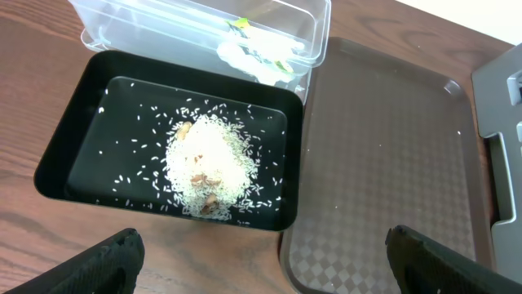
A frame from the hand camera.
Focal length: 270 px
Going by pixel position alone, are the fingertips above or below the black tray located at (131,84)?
below
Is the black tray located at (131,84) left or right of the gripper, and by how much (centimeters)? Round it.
18 cm left
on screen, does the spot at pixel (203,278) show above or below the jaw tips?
below
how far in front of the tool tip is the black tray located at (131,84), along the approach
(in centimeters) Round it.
roughly 29 cm
